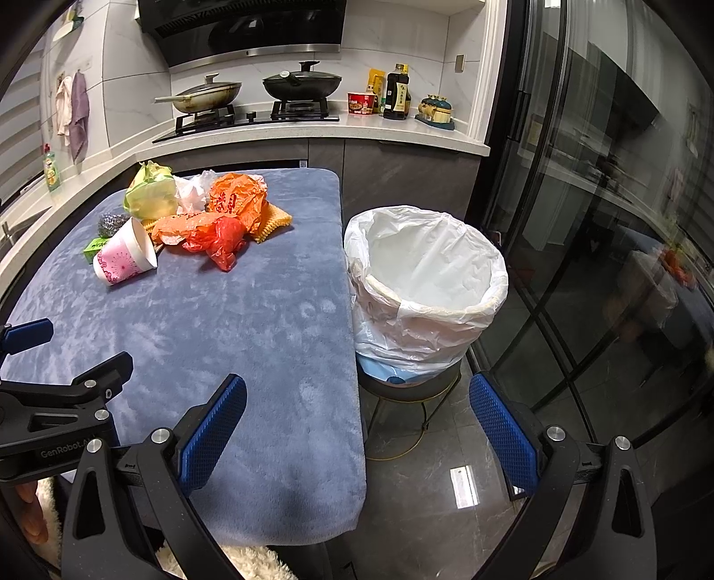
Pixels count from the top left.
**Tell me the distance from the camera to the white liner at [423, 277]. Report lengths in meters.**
0.565 meters

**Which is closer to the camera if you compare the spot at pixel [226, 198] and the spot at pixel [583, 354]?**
the spot at pixel [226, 198]

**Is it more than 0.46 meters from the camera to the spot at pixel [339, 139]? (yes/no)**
yes

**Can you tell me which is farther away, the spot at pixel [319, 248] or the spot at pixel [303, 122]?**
the spot at pixel [303, 122]

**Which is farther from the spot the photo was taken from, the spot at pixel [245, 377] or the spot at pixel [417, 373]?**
the spot at pixel [417, 373]

